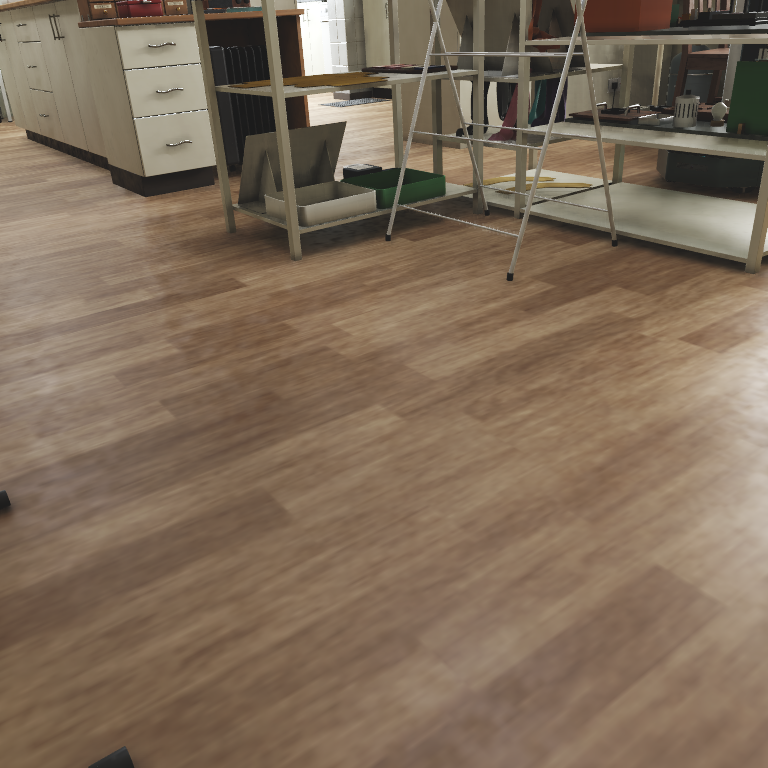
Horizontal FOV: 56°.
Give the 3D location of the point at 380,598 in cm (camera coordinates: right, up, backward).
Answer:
(-0.5, -29.6, -100.0)

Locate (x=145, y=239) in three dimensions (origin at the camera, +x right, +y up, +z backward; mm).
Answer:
(-910, 551, -2765)

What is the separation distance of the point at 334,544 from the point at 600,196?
217.3 centimetres

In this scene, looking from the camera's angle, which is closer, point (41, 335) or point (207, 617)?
point (207, 617)

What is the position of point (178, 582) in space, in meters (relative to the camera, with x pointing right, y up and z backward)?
(-0.298, -0.288, -1.050)

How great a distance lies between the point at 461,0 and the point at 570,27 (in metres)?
0.415

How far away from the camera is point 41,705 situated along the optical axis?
0.871m

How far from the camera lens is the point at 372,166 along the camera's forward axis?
9.520 ft

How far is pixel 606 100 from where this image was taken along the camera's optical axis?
4.762m

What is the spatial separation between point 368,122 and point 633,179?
2.720 m

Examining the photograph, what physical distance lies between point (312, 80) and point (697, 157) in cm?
155.3

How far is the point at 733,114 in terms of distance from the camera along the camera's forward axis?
2198 mm

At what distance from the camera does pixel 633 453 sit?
4.216 feet

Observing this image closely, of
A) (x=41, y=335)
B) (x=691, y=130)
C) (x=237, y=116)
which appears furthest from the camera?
(x=237, y=116)

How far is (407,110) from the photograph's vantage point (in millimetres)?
4441

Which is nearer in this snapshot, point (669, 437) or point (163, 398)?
point (669, 437)

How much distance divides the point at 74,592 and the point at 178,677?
0.816 ft

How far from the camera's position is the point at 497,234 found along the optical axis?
8.426 feet

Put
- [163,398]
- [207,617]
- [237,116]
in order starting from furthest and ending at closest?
[237,116] > [163,398] > [207,617]

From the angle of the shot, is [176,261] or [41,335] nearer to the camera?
[41,335]

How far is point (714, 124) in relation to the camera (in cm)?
232.8

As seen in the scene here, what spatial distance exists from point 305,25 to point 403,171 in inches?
237.79

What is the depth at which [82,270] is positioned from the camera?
2.449 m
